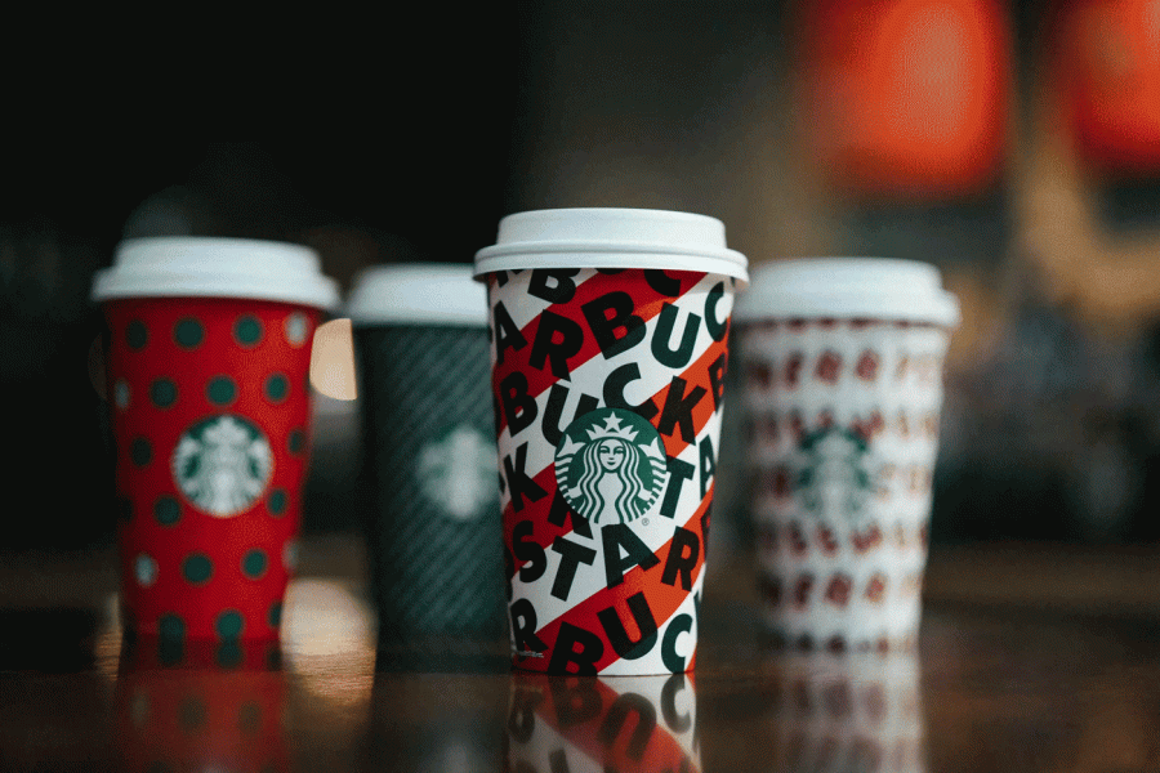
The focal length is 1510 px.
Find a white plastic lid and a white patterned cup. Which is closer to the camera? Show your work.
White plastic lid: pixel (612, 242), depth: about 50.0 cm
White patterned cup: pixel (844, 445), depth: about 58.4 cm
Comparison: 50.0 < 58.4
Closer to the camera: white plastic lid
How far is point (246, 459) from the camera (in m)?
0.572
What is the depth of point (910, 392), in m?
0.592
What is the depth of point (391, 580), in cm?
60.8
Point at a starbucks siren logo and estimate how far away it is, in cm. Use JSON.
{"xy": [611, 465], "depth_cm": 50.0}
